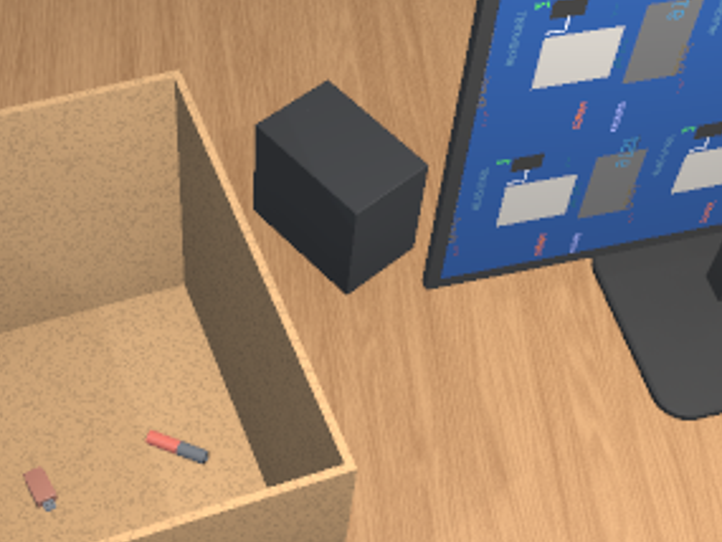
Calculate the distance from the spot at pixel (378, 221) to the spot at pixel (680, 267). I need it in metres. Answer: 0.251
Calculate the distance from the spot at pixel (439, 77) to the spot at pixel (100, 452). I need it in metres. Answer: 0.454
Calculate the distance from the spot at pixel (41, 517) to the spot at pixel (649, 24). I need it in metres. Answer: 0.502
